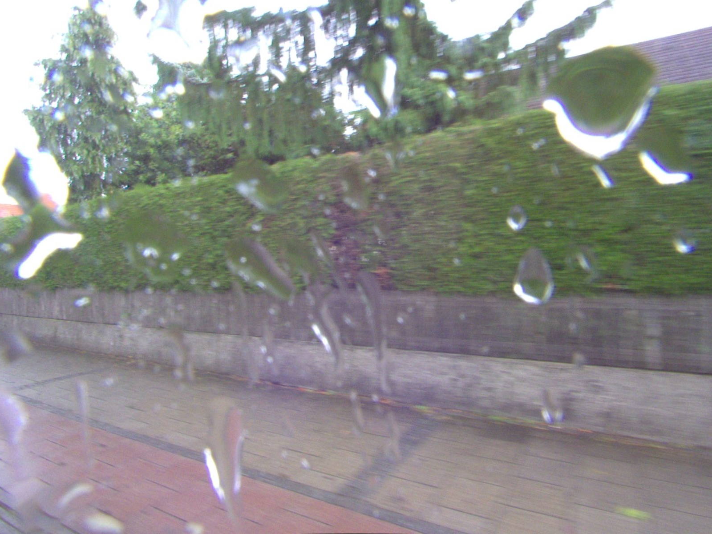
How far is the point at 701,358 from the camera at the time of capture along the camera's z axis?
3.19m

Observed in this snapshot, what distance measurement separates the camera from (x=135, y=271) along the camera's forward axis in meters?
6.61

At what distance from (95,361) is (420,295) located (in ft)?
17.2

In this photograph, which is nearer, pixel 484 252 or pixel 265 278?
pixel 484 252

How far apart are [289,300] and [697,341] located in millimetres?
3809

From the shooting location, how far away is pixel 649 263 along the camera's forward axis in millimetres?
3316

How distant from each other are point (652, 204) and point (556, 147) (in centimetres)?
84

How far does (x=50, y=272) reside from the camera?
8.17 meters

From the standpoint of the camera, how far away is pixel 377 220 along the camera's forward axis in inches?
176

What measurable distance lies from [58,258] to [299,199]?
573 cm

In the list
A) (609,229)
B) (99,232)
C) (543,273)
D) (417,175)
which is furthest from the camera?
(99,232)

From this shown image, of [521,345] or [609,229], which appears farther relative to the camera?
[521,345]

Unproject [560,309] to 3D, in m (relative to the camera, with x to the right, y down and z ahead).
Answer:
(1.73, 0.34, 3.69)

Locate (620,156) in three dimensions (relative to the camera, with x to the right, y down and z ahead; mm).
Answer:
(2036, -816, 3384)

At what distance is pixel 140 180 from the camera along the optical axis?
463 inches

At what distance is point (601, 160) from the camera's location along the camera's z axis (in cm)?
350

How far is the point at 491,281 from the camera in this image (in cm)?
395

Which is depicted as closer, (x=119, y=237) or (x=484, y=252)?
(x=484, y=252)

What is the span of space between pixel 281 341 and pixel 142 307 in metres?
2.87

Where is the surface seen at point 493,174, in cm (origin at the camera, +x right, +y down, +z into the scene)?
(123, -80, 392)

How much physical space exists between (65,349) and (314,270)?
574 centimetres

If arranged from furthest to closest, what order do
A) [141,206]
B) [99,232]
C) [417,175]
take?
1. [99,232]
2. [141,206]
3. [417,175]

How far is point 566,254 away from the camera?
11.8 ft
